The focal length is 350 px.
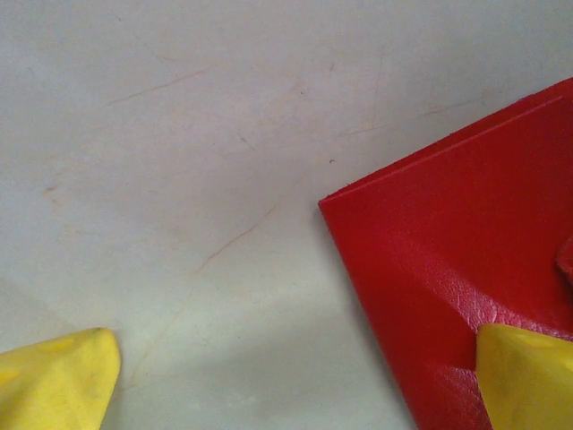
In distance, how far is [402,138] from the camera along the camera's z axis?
100 mm

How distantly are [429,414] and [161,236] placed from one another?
9.1 centimetres

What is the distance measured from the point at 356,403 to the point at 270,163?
0.244 ft

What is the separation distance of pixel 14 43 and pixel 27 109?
0.02 meters

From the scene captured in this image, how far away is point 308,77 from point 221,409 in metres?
0.10

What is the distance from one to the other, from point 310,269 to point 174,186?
44mm

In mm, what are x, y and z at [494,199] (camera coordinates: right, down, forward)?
(55, -4, 92)

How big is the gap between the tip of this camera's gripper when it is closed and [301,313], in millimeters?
10

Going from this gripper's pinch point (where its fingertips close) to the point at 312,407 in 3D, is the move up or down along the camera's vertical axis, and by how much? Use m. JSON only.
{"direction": "down", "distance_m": 0.021}

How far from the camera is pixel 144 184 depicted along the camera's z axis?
94 mm

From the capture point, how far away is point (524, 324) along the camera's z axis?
9.5cm

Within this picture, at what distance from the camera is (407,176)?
0.303 ft

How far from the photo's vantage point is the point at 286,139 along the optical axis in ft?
0.32

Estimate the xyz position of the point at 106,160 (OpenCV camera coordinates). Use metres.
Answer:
(-0.048, -0.014, 0.092)

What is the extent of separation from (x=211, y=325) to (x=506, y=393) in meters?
0.07

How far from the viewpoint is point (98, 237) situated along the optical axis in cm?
9.4

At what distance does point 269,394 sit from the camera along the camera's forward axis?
0.10 metres

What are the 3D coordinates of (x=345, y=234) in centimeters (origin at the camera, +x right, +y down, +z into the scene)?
(1.5, 0.5, 9.3)

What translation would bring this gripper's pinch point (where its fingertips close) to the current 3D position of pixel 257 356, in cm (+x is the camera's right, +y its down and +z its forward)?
(-1.0, 0.6, 0.6)

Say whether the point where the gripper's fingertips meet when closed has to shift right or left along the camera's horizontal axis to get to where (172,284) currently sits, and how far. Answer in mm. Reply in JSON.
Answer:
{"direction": "left", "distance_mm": 33}

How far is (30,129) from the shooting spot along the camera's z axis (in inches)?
3.55

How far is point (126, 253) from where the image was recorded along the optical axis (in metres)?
0.09
